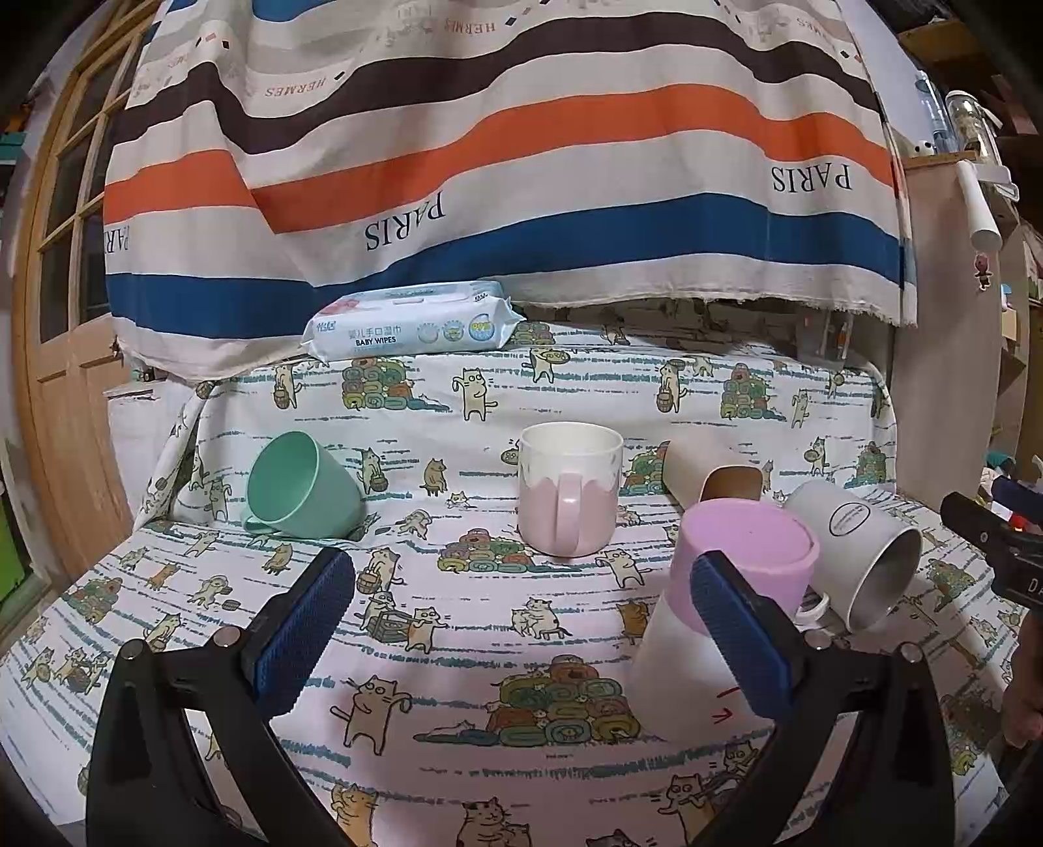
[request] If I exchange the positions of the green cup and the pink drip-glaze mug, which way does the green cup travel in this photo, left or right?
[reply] right
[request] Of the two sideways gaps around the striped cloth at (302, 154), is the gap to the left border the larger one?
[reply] no
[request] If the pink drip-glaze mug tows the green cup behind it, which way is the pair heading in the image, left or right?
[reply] right
